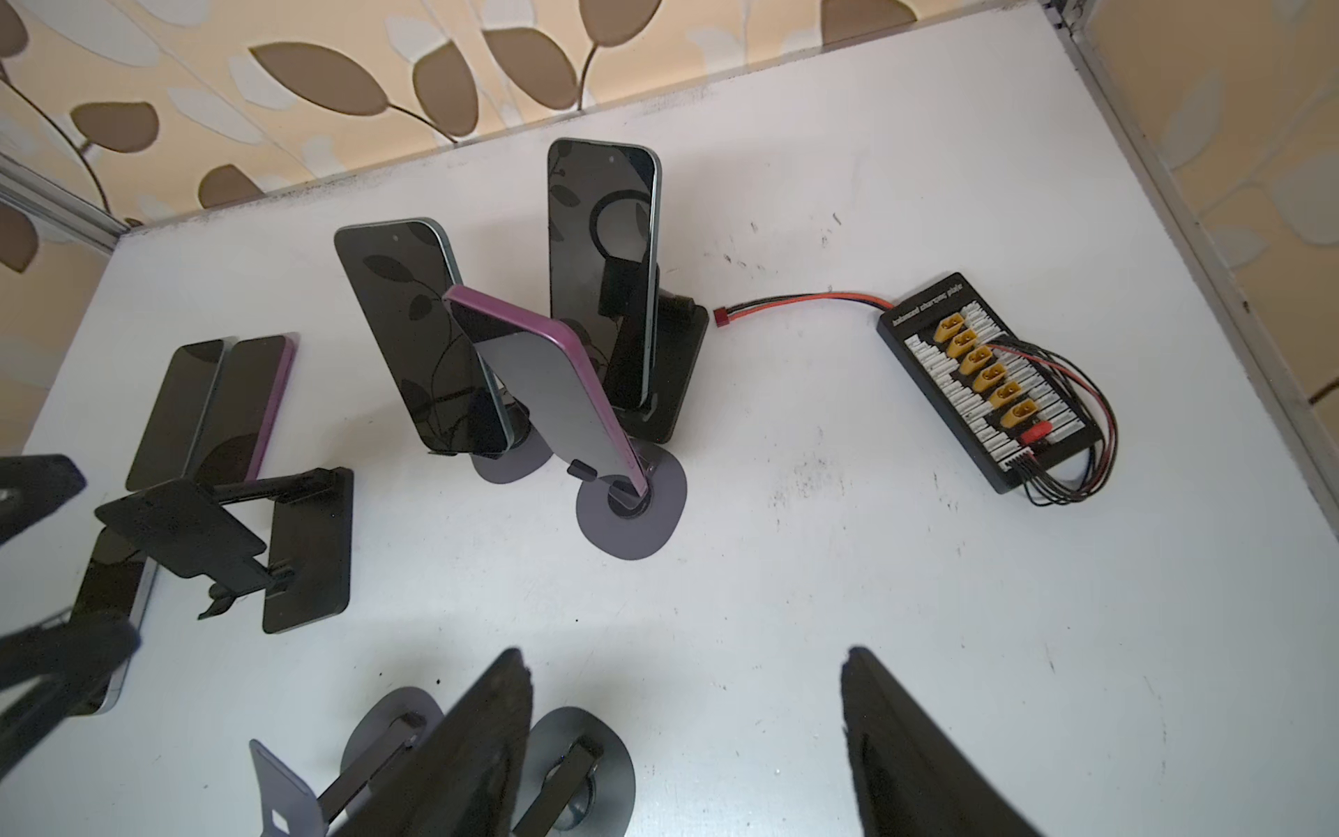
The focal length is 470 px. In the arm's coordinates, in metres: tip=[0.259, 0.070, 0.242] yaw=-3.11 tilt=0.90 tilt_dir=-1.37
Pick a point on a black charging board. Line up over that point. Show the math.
Black charging board: at (992, 377)
Going straight down, the gripper lands at: (755, 648)
Offset right in the image: about 0.167 m
Offset up in the image: about 0.157 m
Image right, in the arm's axes = (cos(yaw), sin(yaw)) = (cos(-3.11), sin(-3.11)) = (-1.000, -0.032)
Image up, in the arm's axes = (-sin(yaw), cos(yaw)) = (0.032, -1.000)
Move = offset right * image right + offset up * image up = 0.167 * (-1.000, -0.032) + 0.157 * (0.032, -1.000) = (-0.162, -0.162) m
Goal = tip + move = (0.259, 0.070) + (-0.162, -0.162) = (0.097, -0.092) m
Length of the move = sqrt((-0.162)^2 + (-0.162)^2) = 0.229 m
Already lined up (within 0.02 m)? 0.229 >= 0.02, so no
